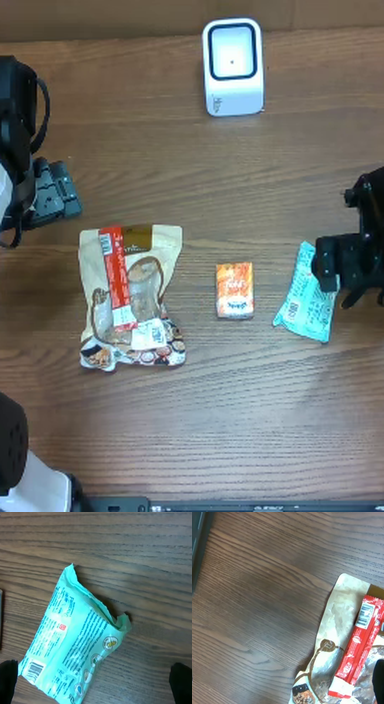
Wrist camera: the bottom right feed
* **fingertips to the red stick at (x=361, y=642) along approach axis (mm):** 115
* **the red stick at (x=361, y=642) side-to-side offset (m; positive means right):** +0.110
